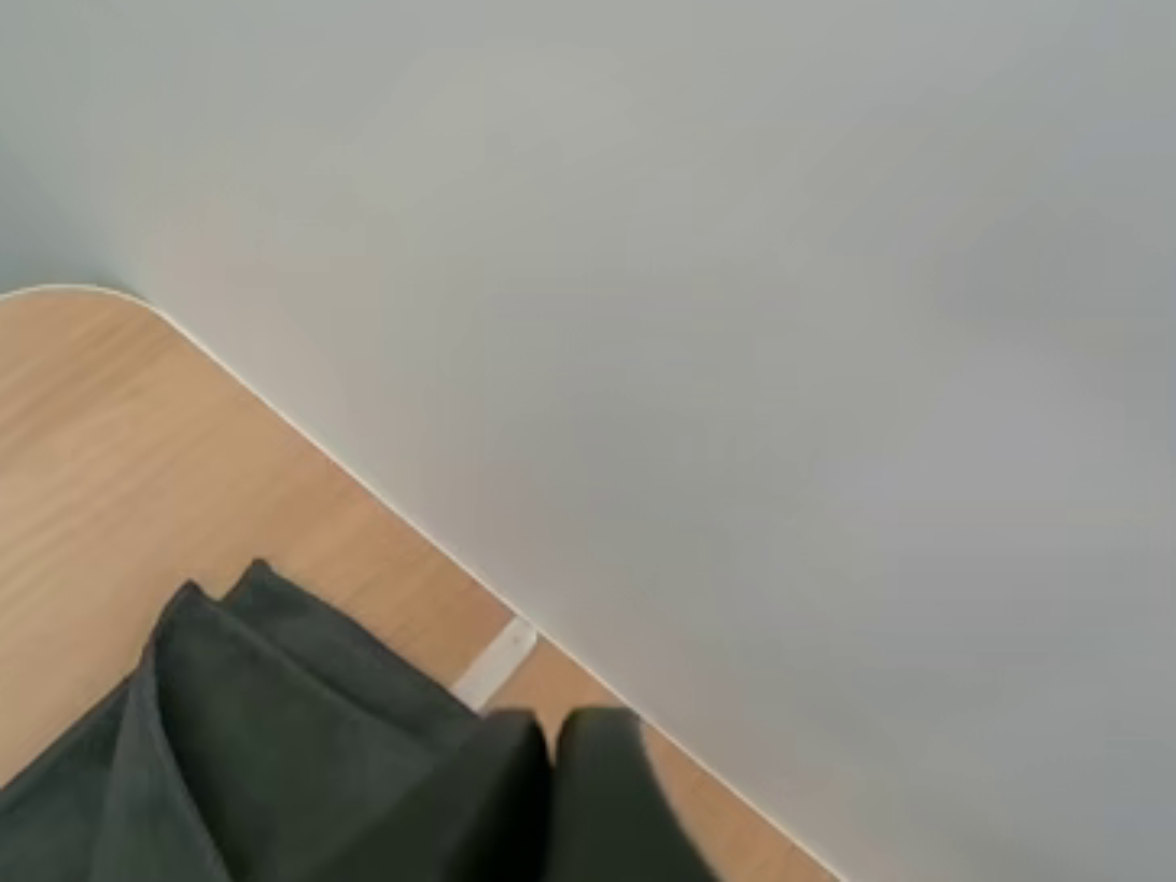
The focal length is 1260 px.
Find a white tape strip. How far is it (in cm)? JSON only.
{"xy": [508, 651], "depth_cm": 40.3}
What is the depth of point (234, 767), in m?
0.359
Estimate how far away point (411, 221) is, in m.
0.291
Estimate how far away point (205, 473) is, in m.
0.410
